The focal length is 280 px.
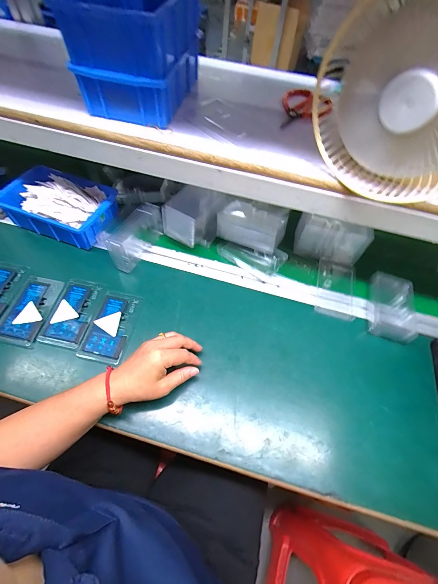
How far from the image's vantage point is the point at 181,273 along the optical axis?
0.546 meters

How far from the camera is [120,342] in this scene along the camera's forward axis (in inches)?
18.33

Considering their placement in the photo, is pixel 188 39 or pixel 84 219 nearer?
pixel 188 39

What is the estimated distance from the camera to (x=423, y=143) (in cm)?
31.5

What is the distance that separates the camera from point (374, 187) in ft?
1.175

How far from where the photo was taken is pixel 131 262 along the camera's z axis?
0.546 m

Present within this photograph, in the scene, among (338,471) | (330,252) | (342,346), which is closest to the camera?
(338,471)

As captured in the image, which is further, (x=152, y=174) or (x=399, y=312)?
(x=399, y=312)

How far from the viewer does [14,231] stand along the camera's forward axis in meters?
0.597

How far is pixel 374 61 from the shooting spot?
0.294 m

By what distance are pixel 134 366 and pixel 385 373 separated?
416mm

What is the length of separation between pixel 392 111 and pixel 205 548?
0.624m

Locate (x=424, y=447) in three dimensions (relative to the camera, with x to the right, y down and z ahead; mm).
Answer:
(311, 235, 417)

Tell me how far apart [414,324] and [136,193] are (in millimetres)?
610

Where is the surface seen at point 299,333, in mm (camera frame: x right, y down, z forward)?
(145, 75, 500)

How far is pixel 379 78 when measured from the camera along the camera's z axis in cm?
30.4

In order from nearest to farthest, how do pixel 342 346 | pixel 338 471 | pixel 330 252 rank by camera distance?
1. pixel 338 471
2. pixel 342 346
3. pixel 330 252

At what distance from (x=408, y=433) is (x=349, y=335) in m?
0.168

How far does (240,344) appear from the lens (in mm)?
483

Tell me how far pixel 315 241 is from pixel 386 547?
992mm

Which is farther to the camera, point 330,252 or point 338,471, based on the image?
point 330,252

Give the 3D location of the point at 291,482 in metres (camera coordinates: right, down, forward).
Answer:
(0.101, 0.266, 0.385)

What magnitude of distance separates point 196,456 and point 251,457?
7.9cm
